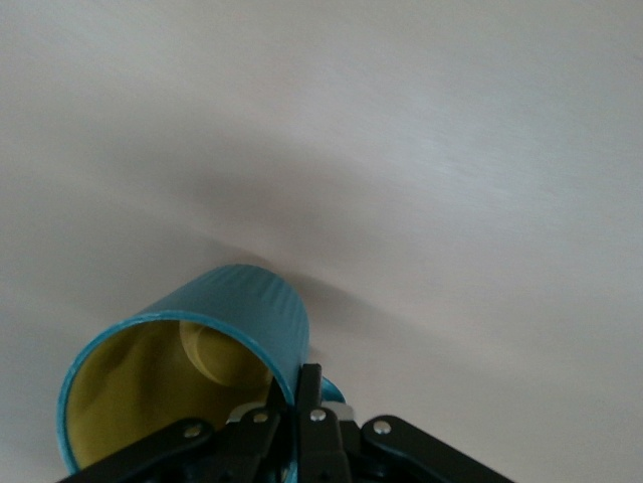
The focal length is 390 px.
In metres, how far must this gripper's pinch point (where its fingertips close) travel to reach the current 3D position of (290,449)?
0.035

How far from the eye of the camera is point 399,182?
0.728ft

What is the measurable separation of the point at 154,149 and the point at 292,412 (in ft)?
0.566

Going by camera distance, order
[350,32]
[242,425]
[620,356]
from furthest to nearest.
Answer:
[620,356]
[350,32]
[242,425]

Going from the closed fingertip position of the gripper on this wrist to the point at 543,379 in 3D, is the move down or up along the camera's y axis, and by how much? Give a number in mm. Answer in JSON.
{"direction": "down", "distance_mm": 26}

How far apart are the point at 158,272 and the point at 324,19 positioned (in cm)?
17.6

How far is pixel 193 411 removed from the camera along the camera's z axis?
0.654 ft

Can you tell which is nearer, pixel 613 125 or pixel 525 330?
pixel 613 125

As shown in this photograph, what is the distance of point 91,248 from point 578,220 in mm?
291

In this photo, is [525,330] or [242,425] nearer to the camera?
[242,425]

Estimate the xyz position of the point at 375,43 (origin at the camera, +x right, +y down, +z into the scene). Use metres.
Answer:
(0.027, -0.107, 0.207)

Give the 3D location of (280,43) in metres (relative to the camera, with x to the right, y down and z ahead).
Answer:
(-0.024, -0.108, 0.211)

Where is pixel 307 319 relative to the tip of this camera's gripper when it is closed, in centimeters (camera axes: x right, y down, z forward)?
(0.1, -1.2, 7.7)

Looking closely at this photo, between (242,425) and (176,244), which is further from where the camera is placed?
(176,244)

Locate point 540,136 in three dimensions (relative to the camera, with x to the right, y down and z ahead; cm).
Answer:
(11.8, -5.9, 21.2)

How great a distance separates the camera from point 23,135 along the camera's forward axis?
230mm

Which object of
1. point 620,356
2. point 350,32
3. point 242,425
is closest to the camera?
point 242,425

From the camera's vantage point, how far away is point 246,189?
228mm

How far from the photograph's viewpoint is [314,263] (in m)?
0.235

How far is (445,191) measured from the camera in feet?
0.725

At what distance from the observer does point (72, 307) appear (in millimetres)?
251

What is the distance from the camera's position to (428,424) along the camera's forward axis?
0.252 metres

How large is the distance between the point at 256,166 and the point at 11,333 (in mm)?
203

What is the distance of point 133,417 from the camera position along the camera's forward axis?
172 mm

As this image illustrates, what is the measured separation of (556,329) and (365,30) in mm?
206

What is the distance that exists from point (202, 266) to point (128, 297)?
55 millimetres

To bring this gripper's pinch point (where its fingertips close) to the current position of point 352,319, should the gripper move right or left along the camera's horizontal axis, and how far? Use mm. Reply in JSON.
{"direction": "right", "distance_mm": 28}
